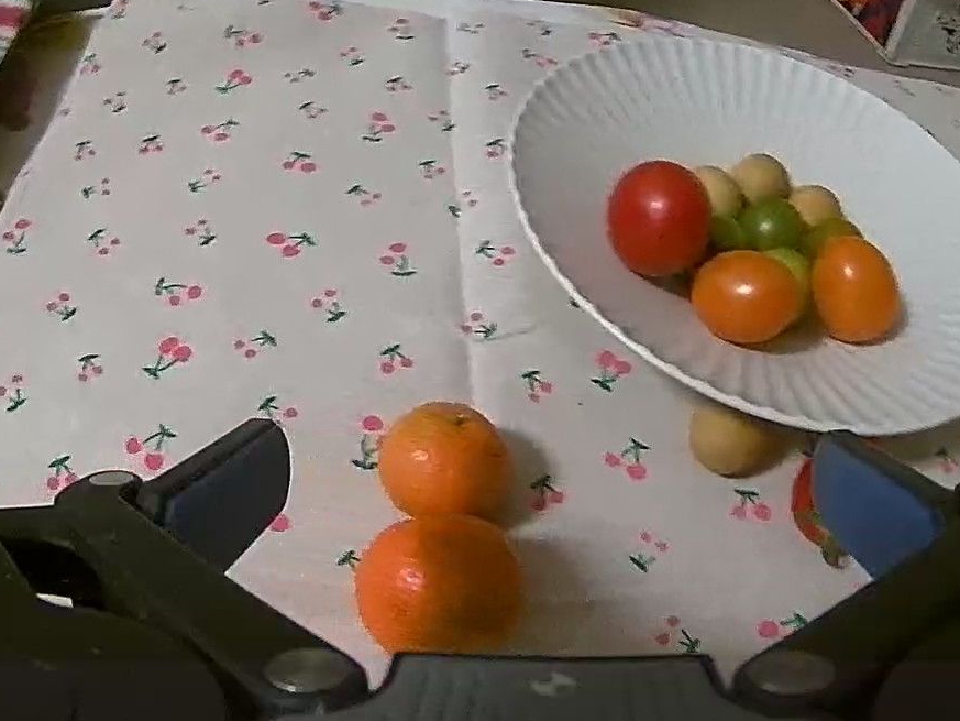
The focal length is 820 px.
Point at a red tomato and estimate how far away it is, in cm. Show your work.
Position in the image: (657, 218)
Edges: (659, 160), (659, 279)
Size in pixels = 279 - 160 = 119 px
Real size ~ 4.0 cm
Depth = focal length * real size / size in pixels = 820 * 4.0 / 119 = 27.6 cm
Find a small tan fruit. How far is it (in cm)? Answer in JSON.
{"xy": [731, 440], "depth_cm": 24.9}
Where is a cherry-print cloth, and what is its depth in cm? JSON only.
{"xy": [247, 207], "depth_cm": 30.5}
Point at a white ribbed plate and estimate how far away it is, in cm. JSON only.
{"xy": [940, 394], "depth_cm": 25.0}
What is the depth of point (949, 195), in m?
0.333
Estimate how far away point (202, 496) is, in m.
0.103
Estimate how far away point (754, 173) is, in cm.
33.0
